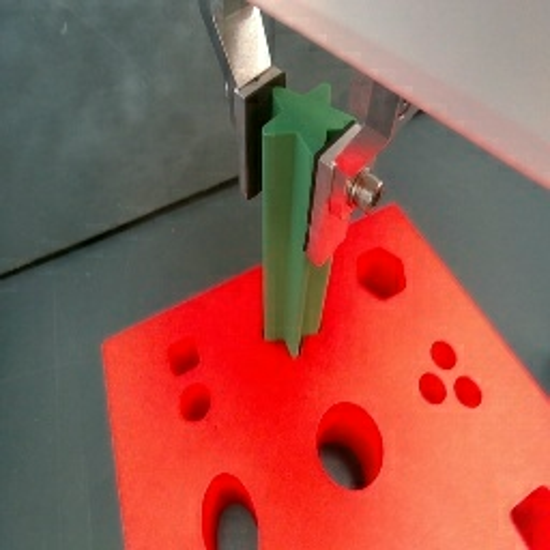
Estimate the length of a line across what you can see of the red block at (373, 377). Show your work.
True size ≈ 25.5 cm
Edge pixels: (106, 377), (531, 377)
Size in the image = 531 - 106 = 425 px
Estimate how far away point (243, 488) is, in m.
0.180
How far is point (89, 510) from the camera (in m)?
0.216
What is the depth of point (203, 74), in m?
0.335
